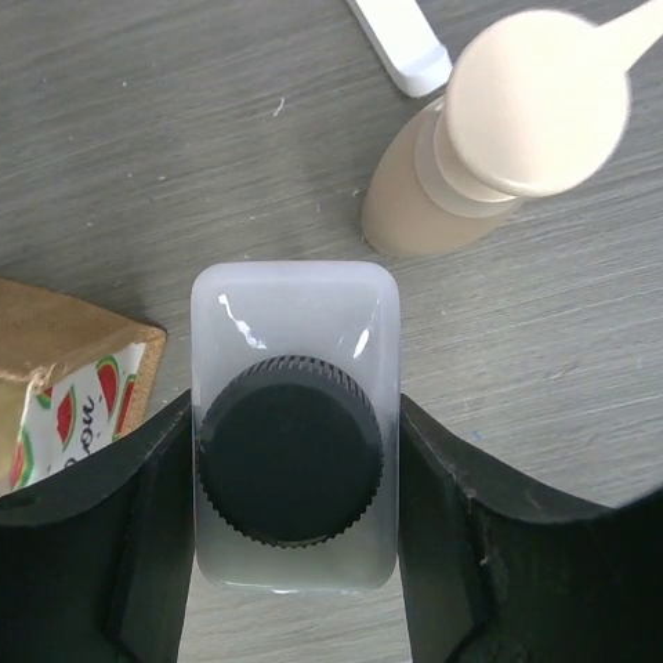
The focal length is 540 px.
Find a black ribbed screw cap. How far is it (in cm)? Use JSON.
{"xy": [292, 453], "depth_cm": 10.0}
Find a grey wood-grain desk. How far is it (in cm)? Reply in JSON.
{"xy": [78, 138], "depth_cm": 35.4}
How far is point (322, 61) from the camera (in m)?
0.339
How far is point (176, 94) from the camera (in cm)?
34.7
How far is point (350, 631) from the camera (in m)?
0.386
